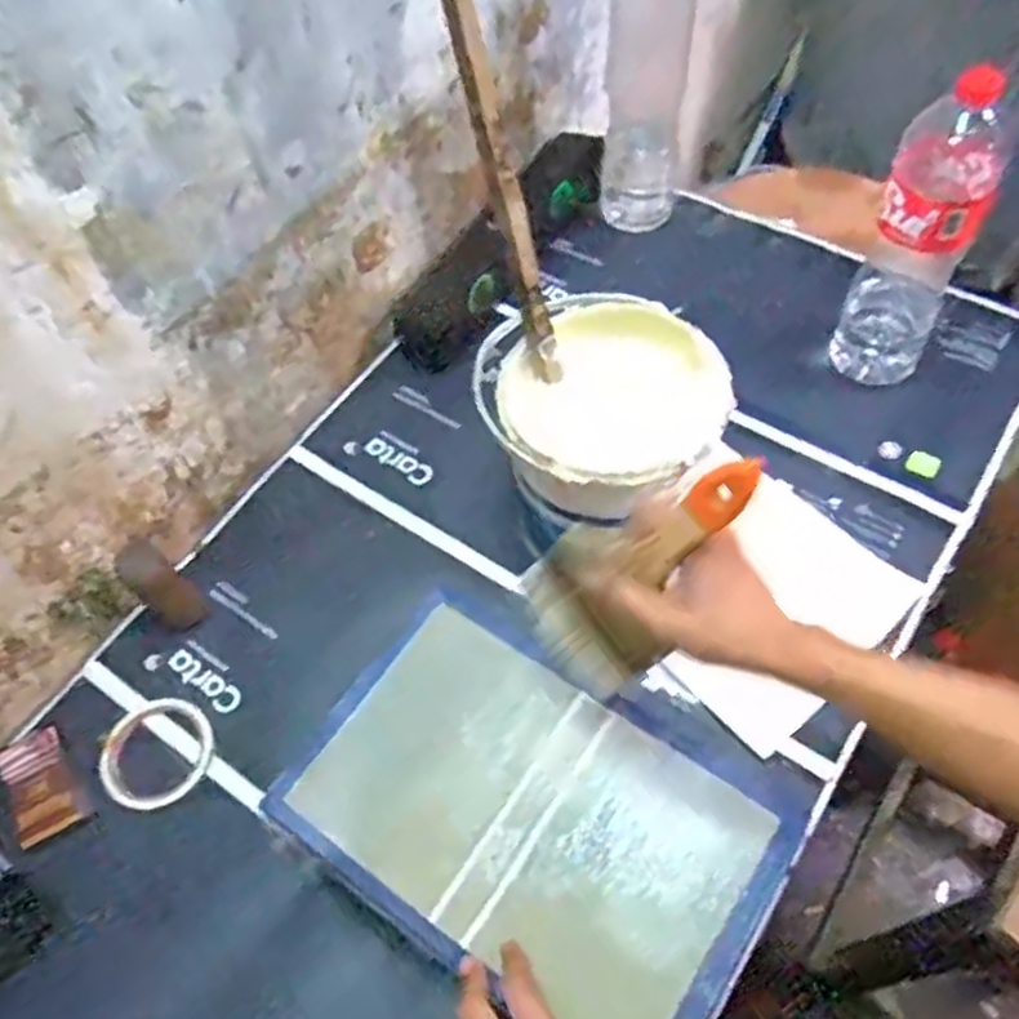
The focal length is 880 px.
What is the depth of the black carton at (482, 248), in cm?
105.0
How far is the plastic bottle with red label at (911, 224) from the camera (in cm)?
82.9
